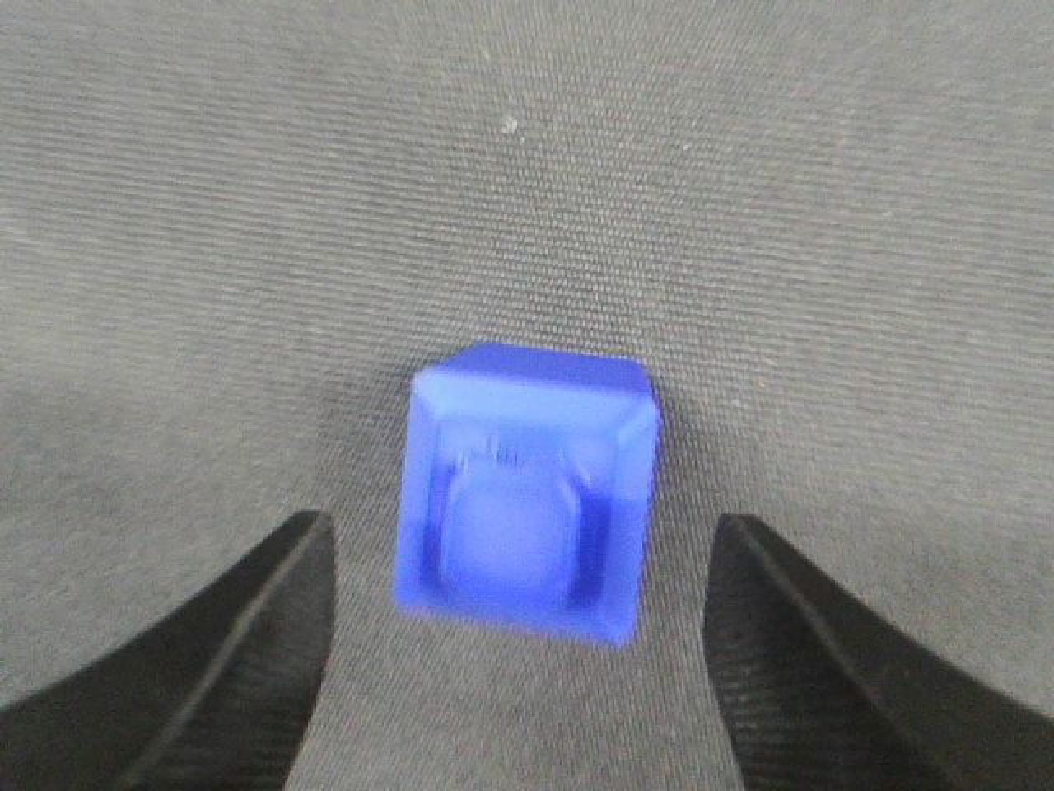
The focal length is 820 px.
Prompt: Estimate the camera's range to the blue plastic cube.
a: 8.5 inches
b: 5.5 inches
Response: b

